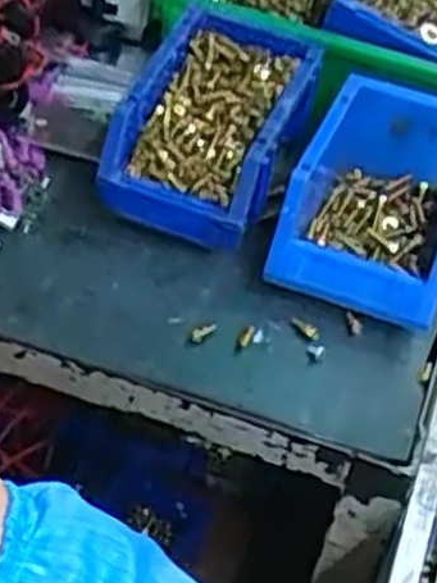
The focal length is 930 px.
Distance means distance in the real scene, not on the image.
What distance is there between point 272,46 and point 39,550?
18.25 inches

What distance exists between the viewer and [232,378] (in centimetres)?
55.2

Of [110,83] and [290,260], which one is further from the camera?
[110,83]

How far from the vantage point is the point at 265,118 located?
63.3cm

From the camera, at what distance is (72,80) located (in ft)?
2.350

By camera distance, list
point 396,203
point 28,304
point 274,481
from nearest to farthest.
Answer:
point 28,304
point 396,203
point 274,481

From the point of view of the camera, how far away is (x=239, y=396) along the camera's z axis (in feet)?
1.772

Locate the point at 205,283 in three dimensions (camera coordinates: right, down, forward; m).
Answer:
(-0.008, -0.004, 0.606)

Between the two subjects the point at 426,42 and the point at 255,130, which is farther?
the point at 426,42

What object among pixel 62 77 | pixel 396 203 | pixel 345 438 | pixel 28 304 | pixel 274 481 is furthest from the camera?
pixel 274 481

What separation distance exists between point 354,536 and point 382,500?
0.046 meters

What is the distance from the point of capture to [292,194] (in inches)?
22.83

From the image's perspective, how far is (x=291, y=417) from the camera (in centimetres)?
53.7

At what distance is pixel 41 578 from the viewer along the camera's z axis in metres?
0.290

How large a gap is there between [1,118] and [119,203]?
0.130 meters

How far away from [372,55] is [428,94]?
50mm

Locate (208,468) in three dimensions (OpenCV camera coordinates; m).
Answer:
(-0.010, 0.179, 0.925)

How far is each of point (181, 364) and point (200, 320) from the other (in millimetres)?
43

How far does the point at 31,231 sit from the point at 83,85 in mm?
145

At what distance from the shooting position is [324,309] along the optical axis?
0.589m

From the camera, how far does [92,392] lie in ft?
1.846

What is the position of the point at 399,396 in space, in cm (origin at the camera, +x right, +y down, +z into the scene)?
(10.9, 6.4, 56.1)

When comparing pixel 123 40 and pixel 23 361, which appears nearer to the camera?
pixel 23 361
